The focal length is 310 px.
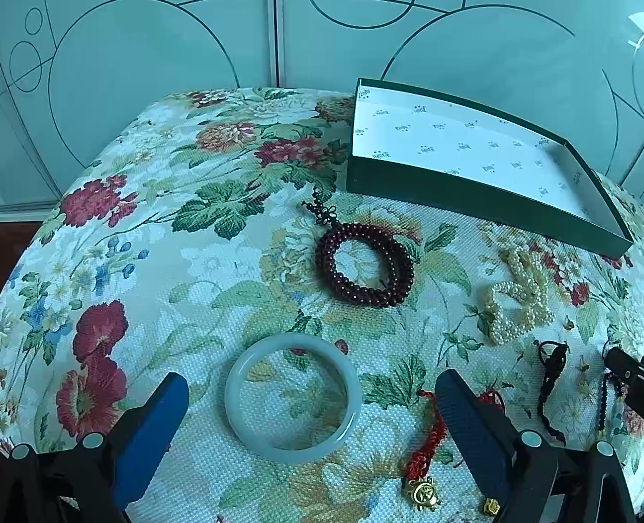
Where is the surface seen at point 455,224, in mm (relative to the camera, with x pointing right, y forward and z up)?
(110, 235, 32)

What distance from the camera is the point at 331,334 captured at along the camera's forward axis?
0.565 ft

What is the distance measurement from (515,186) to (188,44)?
51.9cm

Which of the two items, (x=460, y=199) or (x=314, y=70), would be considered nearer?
(x=460, y=199)

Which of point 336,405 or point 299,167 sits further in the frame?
point 299,167

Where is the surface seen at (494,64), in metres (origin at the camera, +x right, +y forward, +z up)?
(0.265, 0.341, 0.311)

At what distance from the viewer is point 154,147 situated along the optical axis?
0.981 feet

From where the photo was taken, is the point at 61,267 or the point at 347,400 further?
the point at 61,267

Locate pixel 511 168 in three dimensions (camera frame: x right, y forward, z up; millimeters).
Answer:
(228, 304, 117)

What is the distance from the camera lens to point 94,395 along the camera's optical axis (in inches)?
5.36

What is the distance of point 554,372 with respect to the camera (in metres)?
0.15

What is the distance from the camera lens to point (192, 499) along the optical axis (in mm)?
108

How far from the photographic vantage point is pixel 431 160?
0.949 feet

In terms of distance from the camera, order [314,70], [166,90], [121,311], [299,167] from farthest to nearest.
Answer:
[166,90] → [314,70] → [299,167] → [121,311]

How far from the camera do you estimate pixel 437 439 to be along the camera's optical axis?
0.13 m

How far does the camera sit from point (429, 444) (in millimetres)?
128

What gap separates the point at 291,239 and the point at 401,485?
17.1 centimetres

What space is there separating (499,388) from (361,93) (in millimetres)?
369

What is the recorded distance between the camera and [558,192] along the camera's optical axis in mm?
290

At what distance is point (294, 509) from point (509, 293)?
199 millimetres

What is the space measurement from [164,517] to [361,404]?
0.13 m

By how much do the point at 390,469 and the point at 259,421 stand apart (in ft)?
0.24

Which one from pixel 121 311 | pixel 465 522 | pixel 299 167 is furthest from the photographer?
pixel 299 167
